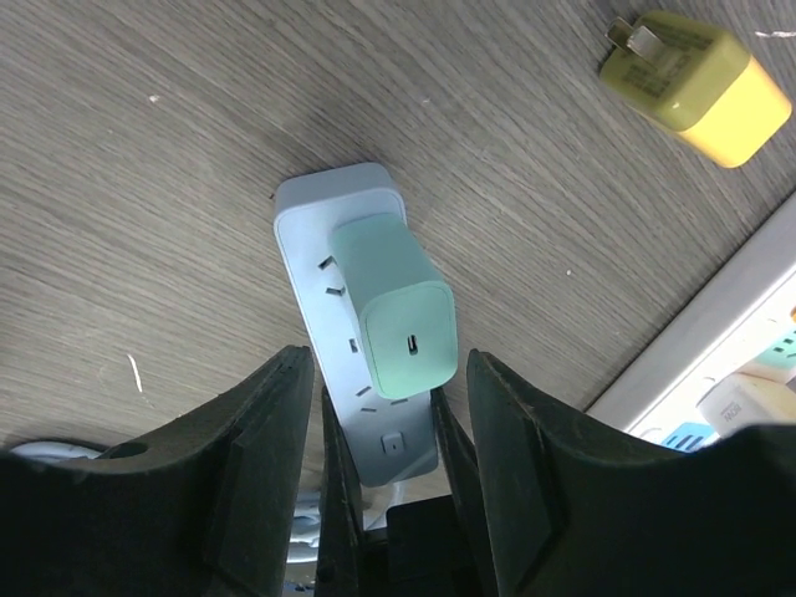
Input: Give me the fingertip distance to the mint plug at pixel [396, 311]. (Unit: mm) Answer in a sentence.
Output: The mint plug at pixel [396, 311] is located 20mm from the end effector's fingertips.
